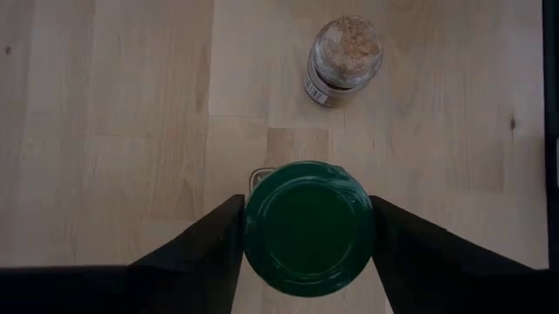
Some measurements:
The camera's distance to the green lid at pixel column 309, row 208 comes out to 9cm.
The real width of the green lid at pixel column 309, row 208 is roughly 4cm.
